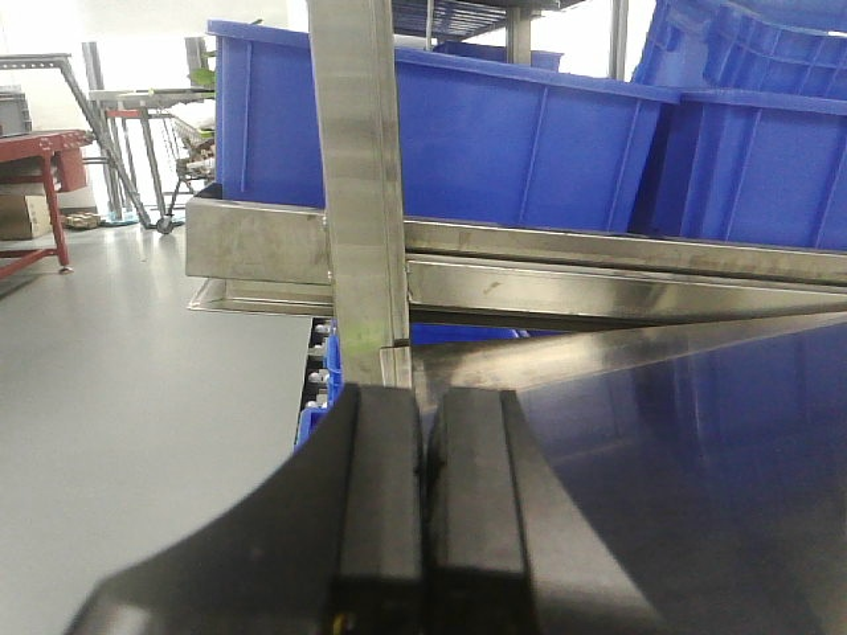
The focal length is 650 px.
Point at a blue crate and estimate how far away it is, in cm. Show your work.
Pixel: (751, 166)
Edge pixels: (738, 242), (750, 93)
Size in the image = √((750 − 738)² + (242 − 93)²) = 149 px
True size ≈ 14.5 cm
Depth = focal length × true size / size in the image = 650 × 14.5 / 149 = 63.3 cm
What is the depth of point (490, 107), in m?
0.633
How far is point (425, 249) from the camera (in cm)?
58.4
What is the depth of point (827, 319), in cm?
58.0
